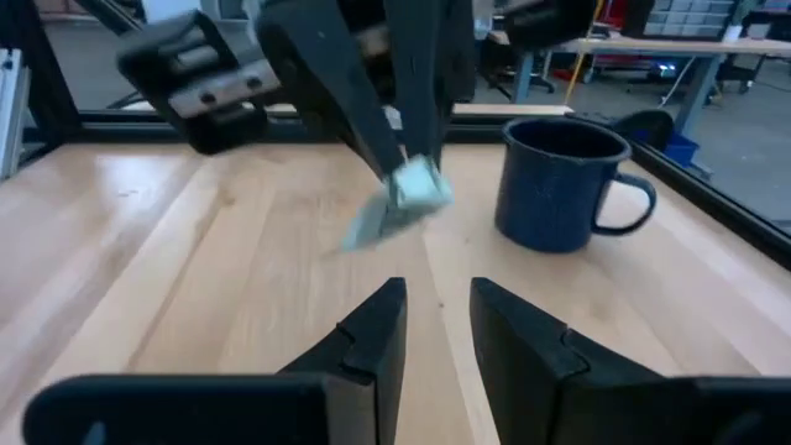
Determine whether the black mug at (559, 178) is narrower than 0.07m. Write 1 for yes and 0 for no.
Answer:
0
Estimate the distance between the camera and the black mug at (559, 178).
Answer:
~0.300m
